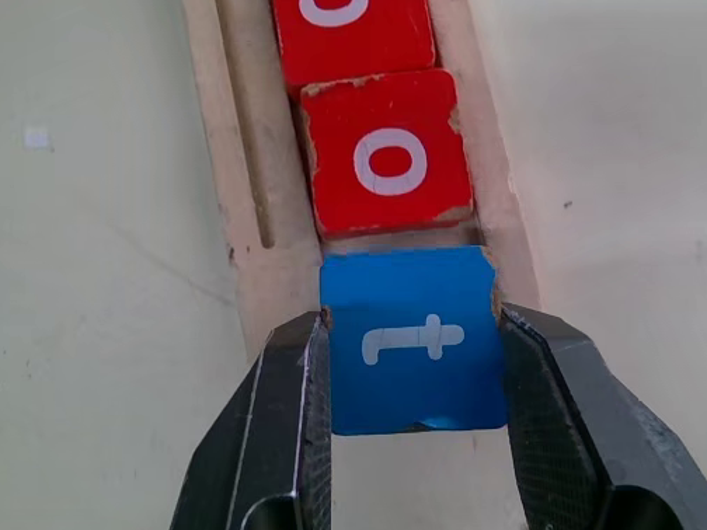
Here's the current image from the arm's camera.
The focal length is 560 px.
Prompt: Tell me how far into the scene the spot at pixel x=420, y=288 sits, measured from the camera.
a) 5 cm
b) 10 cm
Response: b

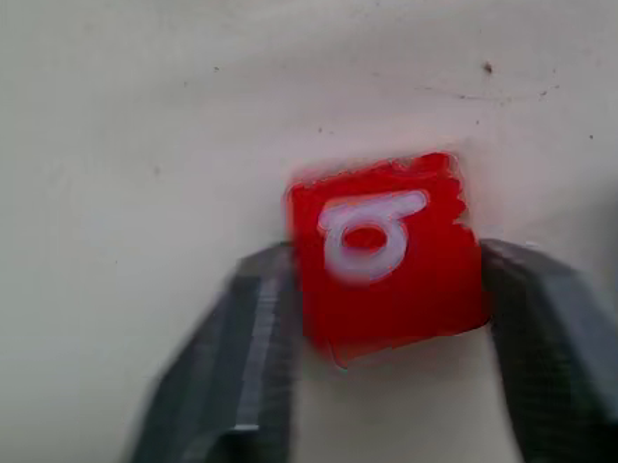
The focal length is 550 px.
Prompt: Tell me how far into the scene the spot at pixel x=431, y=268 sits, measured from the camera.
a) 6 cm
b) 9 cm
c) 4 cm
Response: b

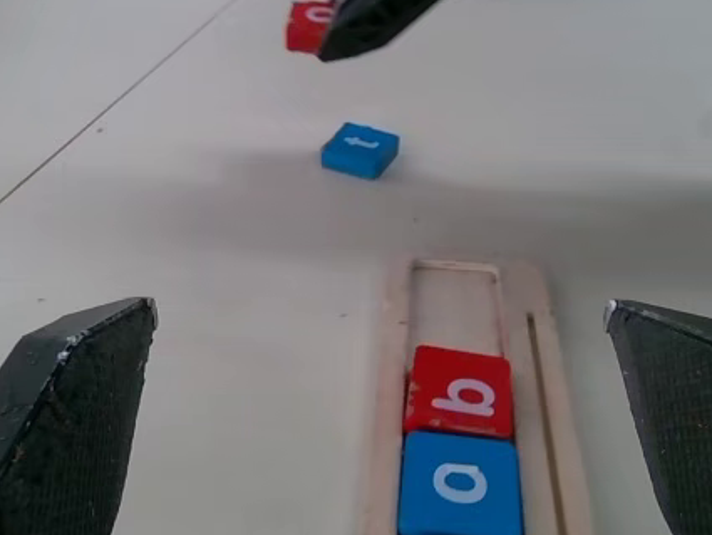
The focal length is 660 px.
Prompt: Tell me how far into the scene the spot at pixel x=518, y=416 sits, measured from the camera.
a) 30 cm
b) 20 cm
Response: b

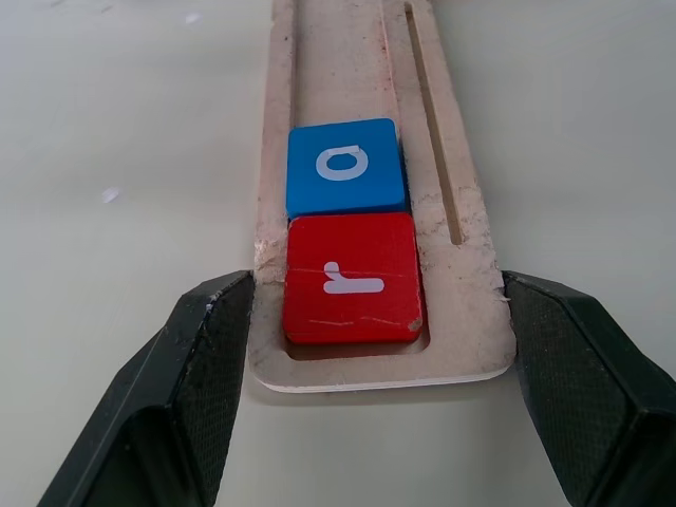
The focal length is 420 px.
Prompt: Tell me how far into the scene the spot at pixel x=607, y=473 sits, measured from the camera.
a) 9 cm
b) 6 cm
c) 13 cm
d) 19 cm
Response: b

